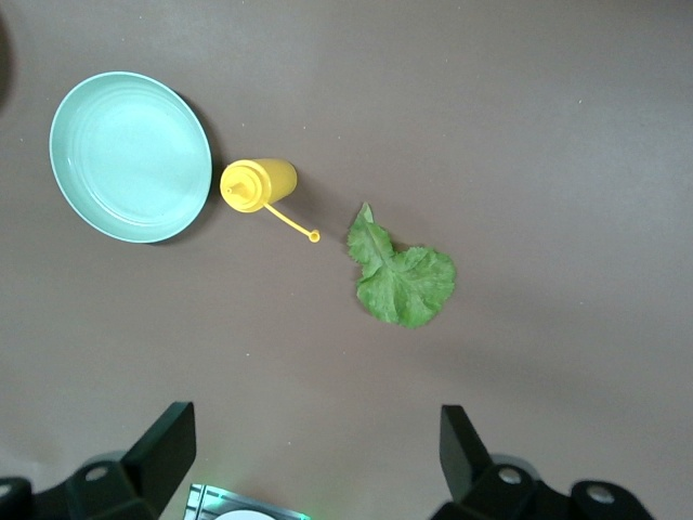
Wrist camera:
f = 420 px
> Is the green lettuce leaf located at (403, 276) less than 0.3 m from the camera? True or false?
false
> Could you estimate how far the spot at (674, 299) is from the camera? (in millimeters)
524 mm
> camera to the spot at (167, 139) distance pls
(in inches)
19.9 in
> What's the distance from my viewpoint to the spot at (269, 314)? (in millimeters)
565 mm
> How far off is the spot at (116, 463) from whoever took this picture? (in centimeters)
11.3 cm
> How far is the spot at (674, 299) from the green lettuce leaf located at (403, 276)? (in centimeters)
34.4 cm
